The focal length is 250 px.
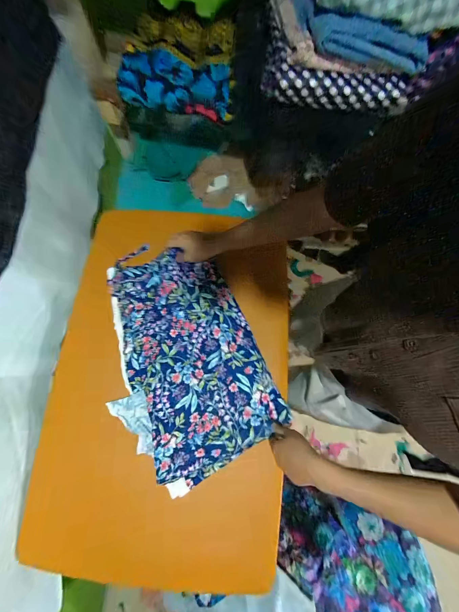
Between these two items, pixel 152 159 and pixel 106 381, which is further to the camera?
pixel 106 381

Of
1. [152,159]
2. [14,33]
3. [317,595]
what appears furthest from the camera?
[152,159]

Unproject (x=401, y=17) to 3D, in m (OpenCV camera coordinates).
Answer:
(0.236, -0.397, 0.346)

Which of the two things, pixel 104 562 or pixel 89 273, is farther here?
pixel 89 273

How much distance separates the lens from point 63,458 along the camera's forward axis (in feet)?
2.37

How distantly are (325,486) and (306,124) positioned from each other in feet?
2.01

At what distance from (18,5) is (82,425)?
96.3 cm

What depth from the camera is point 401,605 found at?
541 millimetres

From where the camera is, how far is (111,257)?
0.83 m

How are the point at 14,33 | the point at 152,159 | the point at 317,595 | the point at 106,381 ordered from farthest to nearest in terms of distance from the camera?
the point at 106,381 > the point at 152,159 > the point at 317,595 > the point at 14,33

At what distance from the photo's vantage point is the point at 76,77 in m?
0.56

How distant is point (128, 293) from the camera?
53.0 cm

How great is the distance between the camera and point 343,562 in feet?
1.90

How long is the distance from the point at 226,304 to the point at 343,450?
1.01 m

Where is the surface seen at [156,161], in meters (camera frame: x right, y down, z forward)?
(-0.221, -0.440, 0.765)

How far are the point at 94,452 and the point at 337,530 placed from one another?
2.323 ft

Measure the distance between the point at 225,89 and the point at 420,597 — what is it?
117.4 centimetres

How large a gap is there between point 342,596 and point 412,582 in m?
0.18

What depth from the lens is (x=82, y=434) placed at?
78.1 centimetres

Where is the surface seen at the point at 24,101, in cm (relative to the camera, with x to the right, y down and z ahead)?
(-42.2, -42.2, 51.7)

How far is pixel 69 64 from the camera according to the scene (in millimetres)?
533

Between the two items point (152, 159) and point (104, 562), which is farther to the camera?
point (152, 159)

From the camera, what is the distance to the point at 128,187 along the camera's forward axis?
79.9 centimetres
